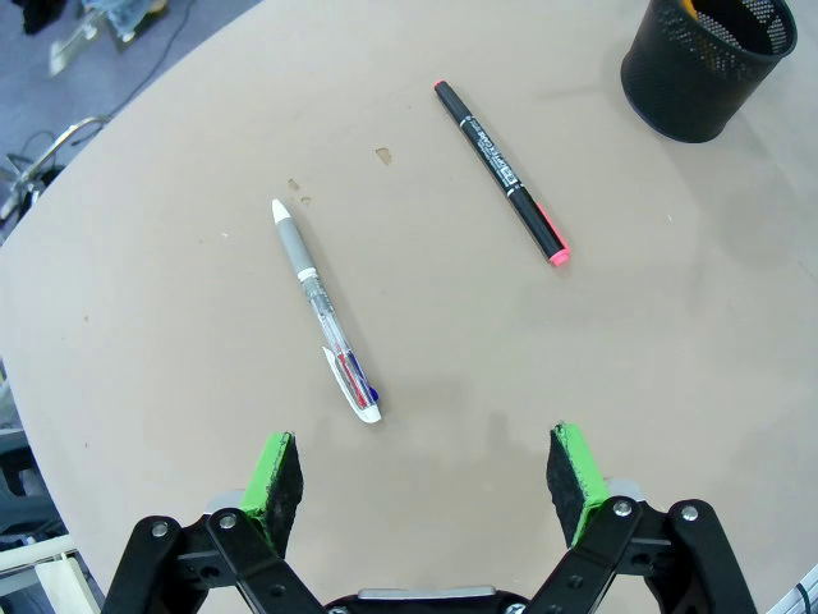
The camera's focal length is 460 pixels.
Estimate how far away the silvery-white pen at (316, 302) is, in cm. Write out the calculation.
Actual size ≈ 13.7 cm
Endpoints: (272, 210), (374, 423)
Size in pixels = √((374 - 272)² + (423 - 210)²) = 236 px
Distance from the camera = focal length · actual size / size in pixels = 460 · 13.7 / 236 = 26.7 cm
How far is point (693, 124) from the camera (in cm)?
22.3
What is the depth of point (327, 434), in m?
0.25
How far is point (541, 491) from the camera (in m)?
0.23
